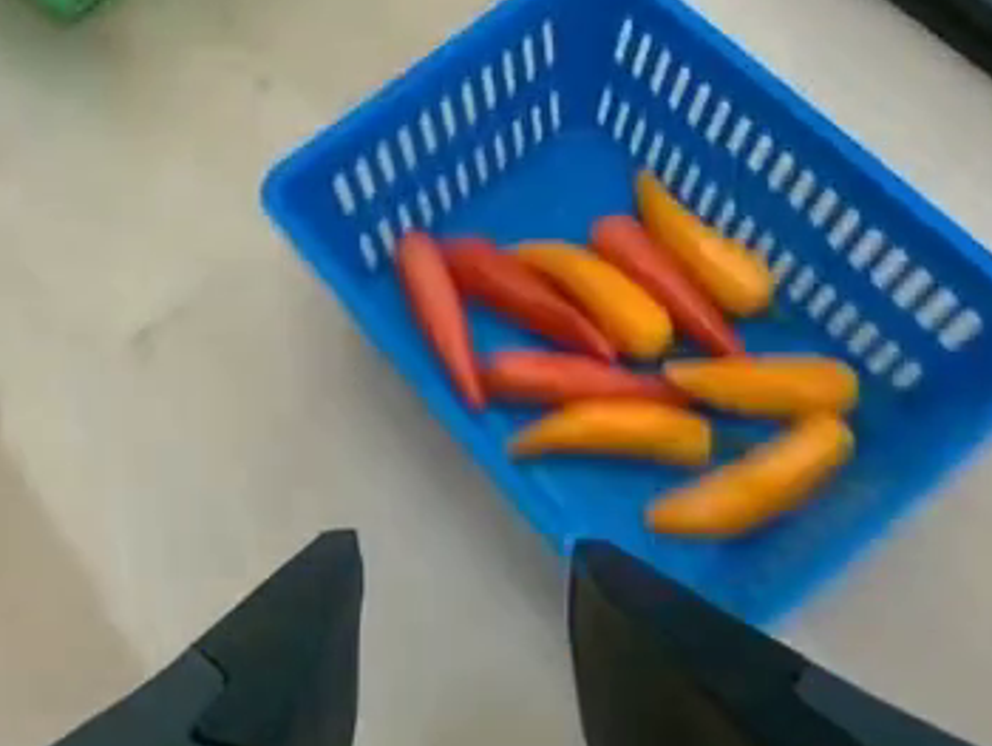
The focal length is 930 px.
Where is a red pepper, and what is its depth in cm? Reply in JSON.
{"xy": [491, 276], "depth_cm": 25.5}
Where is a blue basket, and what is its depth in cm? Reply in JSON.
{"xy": [593, 83], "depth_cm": 26.3}
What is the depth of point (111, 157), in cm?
30.4
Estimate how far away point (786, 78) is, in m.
0.281
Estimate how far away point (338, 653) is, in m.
0.079
